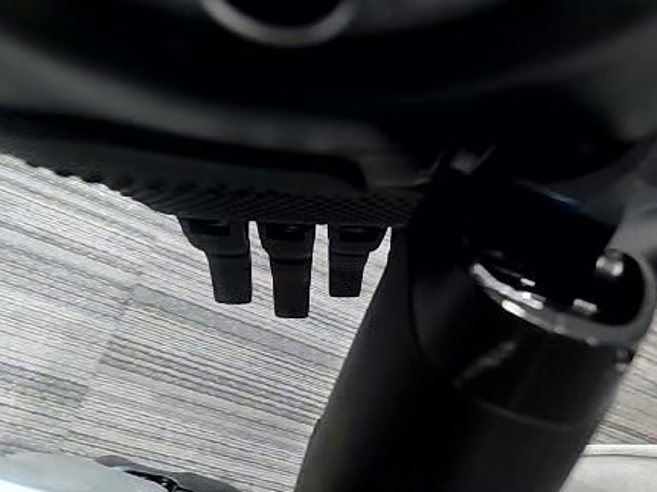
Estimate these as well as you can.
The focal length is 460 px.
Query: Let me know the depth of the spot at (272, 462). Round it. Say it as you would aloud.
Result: Fifty-five centimetres.
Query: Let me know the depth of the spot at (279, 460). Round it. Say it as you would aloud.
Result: Fifty-five centimetres.
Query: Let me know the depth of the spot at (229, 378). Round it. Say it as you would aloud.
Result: Fifty-seven centimetres.
